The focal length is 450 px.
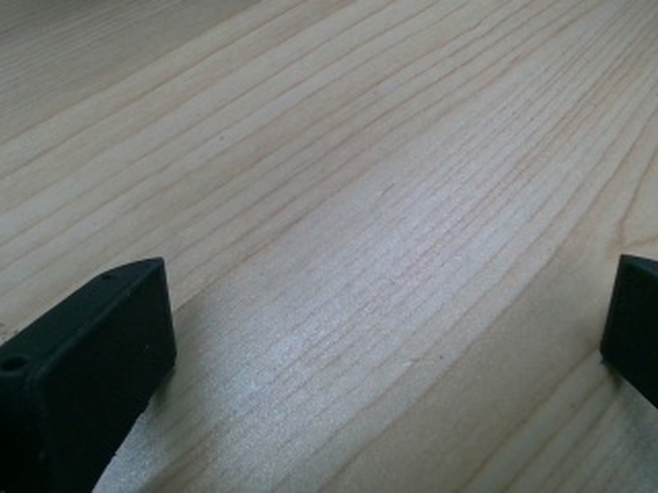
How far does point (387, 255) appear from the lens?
0.386 feet

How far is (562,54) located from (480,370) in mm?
118

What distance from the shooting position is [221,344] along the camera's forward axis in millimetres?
110

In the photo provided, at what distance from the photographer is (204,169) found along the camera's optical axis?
5.21 inches

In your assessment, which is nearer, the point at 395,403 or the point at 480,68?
the point at 395,403

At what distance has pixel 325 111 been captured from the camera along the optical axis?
0.467ft

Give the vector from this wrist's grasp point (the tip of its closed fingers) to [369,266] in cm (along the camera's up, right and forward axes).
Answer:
(0.3, -0.2, 0.3)

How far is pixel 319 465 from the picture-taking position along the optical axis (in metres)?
0.097

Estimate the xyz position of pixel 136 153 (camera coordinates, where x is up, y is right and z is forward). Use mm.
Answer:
(28, -58, 136)

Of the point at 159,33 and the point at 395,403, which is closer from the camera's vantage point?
the point at 395,403

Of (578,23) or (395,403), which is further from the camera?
(578,23)

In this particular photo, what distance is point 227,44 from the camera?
158 millimetres

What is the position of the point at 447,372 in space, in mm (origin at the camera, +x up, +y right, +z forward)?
(-30, 28, 105)

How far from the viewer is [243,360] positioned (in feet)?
0.353

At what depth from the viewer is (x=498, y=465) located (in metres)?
0.095

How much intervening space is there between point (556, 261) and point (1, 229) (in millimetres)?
150

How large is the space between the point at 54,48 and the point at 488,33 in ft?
0.506

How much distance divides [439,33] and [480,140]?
0.051 meters

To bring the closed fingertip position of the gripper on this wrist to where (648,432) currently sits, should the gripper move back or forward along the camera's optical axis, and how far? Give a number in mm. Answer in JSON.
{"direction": "back", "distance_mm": 25}

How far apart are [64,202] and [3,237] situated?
0.058 ft

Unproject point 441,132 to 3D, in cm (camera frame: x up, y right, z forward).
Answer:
(3.5, 3.5, 13.7)

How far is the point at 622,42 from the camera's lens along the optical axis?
0.155 m

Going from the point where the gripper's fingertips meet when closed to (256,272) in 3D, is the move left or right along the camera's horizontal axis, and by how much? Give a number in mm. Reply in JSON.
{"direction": "left", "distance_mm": 31}

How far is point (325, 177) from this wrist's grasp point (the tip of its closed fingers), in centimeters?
3.5

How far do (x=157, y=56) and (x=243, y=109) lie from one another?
0.134ft
